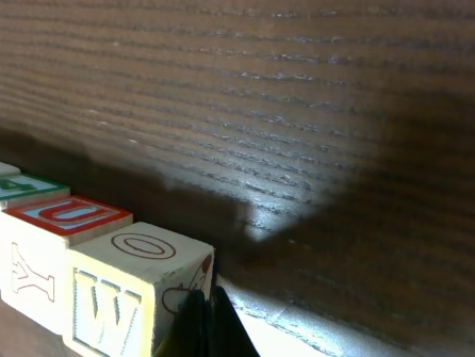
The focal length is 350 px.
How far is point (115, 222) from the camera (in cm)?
10.8
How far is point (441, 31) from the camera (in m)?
0.07
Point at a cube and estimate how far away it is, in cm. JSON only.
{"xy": [134, 270], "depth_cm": 8.4}
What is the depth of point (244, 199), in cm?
9.9
